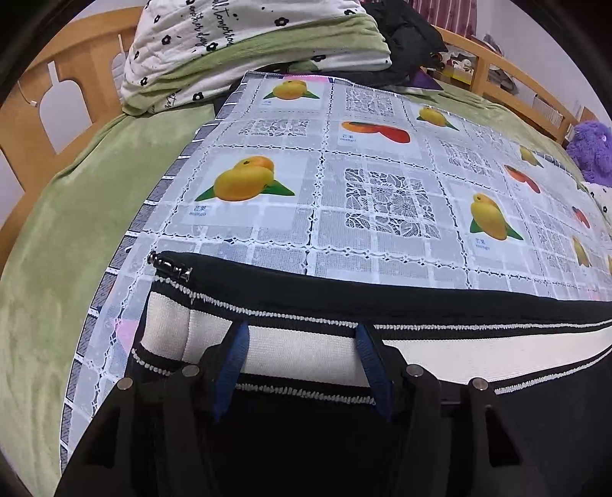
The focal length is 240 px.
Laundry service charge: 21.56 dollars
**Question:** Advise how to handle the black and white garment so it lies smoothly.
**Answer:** Grip it gently by its edge and lay it down slowly to avoid creases.

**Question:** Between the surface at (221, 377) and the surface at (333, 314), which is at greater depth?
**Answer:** surface at (333, 314)

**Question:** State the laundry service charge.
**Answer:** The laundry service charge is 21.56 dollars.

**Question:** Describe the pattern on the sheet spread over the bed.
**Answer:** It has yellow and red fruits with green leaves, along with lace-like panels.

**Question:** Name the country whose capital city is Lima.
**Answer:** Peru

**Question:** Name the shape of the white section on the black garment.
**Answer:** A long horizontal band

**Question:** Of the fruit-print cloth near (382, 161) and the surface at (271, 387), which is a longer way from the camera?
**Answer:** fruit-print cloth near (382, 161)

